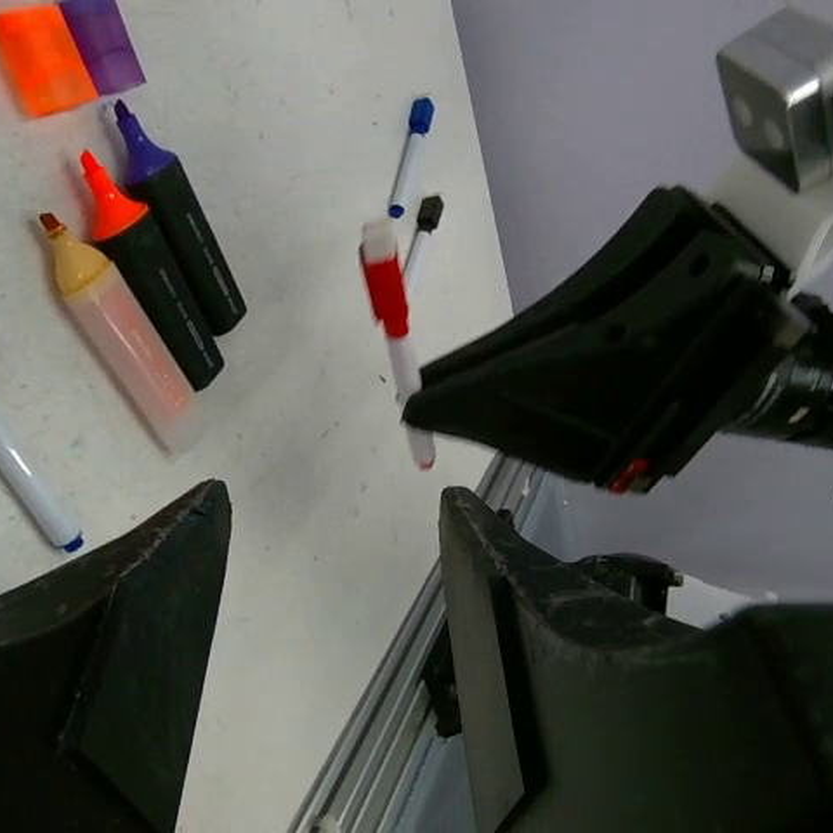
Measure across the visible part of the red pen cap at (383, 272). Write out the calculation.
True size ≈ 3.6 cm
Endpoints: (374, 223), (395, 337)
Size in the image = √((395 − 374)² + (337 − 223)²) = 116 px
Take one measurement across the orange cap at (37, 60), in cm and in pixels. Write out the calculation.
True size ≈ 2.4 cm
Endpoints: (9, 73), (73, 45)
Size in the image = √((73 − 9)² + (73 − 45)²) = 70 px
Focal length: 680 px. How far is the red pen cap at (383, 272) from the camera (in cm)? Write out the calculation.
Depth = focal length × true size / size in the image = 680 × 3.6 / 116 = 21.1 cm
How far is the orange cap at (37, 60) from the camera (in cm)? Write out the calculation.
Depth = focal length × true size / size in the image = 680 × 2.4 / 70 = 23.3 cm
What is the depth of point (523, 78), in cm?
60.1
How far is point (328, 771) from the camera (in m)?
0.38
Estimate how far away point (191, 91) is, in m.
0.30
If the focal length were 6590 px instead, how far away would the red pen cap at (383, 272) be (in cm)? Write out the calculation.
Depth = focal length × true size / size in the image = 6590 × 3.6 / 116 = 204.5 cm
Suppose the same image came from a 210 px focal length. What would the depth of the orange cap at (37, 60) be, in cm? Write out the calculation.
Depth = focal length × true size / size in the image = 210 × 2.4 / 70 = 7.2 cm
